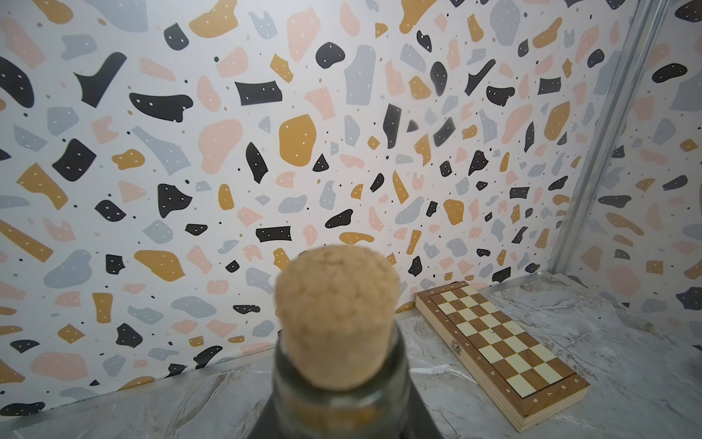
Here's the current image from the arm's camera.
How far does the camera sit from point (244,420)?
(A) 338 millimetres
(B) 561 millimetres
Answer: (A) 338 millimetres
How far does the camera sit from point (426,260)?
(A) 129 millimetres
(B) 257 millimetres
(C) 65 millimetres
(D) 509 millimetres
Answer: (D) 509 millimetres
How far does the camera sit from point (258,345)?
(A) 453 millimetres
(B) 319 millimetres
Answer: (A) 453 millimetres
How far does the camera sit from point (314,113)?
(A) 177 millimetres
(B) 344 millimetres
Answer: (B) 344 millimetres
